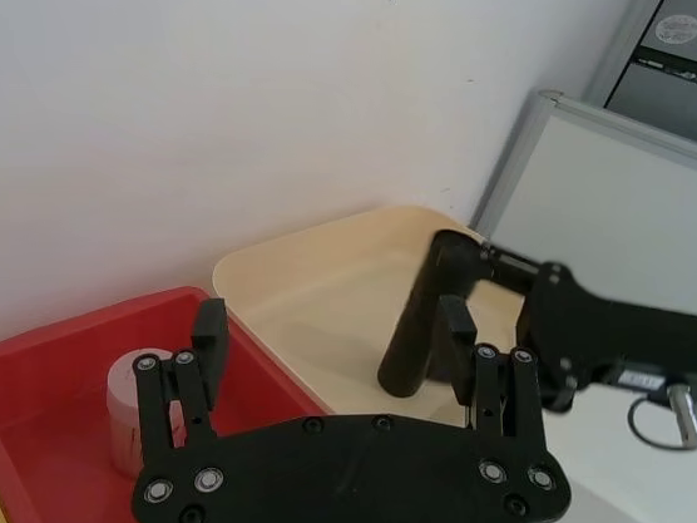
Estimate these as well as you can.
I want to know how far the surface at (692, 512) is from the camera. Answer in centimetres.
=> 44.9 cm
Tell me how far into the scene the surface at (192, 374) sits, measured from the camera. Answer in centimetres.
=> 14.2 cm
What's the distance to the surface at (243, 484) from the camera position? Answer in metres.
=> 0.101 m
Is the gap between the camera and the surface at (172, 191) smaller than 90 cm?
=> Yep
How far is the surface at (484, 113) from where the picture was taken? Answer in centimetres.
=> 73.9 cm
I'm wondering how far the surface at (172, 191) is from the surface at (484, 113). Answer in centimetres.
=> 50.5 cm
